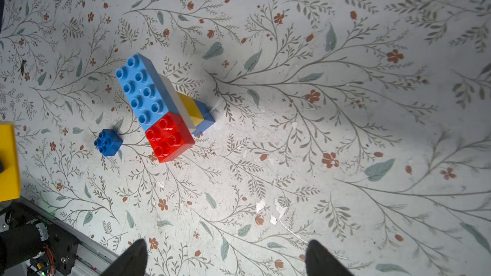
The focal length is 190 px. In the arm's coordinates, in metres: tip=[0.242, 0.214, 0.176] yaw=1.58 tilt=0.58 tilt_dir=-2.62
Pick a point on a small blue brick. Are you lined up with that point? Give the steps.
Small blue brick: at (109, 142)
Spot straight below the gripper: (268, 187)
Error right in the picture: about -0.253 m
Error up in the picture: about 0.057 m
Picture right, in the arm's axes = (cos(yaw), sin(yaw)) = (cos(1.58), sin(1.58)) = (-0.009, 1.000)
Picture up, in the arm's axes = (-sin(yaw), cos(yaw)) = (-1.000, -0.009)
Move = error right * picture right + error up * picture up = -0.253 * (-0.009, 1.000) + 0.057 * (-1.000, -0.009) = (-0.055, -0.254) m
Goal = tip + move = (0.242, 0.214) + (-0.055, -0.254) = (0.187, -0.040) m
Distance to move = sqrt((-0.055)^2 + (-0.254)^2) = 0.260 m
Lined up (within 0.02 m)? 0.260 >= 0.02, so no
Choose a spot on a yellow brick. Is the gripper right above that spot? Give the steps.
Yellow brick: at (5, 188)
Spot straight below the gripper: (268, 187)
Error right in the picture: about -0.197 m
Error up in the picture: about 0.016 m
Picture right, in the arm's axes = (cos(yaw), sin(yaw)) = (cos(1.58), sin(1.58)) = (-0.009, 1.000)
Picture up, in the arm's axes = (-sin(yaw), cos(yaw)) = (-1.000, -0.009)
Move = error right * picture right + error up * picture up = -0.197 * (-0.009, 1.000) + 0.016 * (-1.000, -0.009) = (-0.014, -0.197) m
Goal = tip + move = (0.242, 0.214) + (-0.014, -0.197) = (0.228, 0.017) m
Distance to move = sqrt((-0.014)^2 + (-0.197)^2) = 0.197 m
Lined up (within 0.02 m)? 0.197 >= 0.02, so no
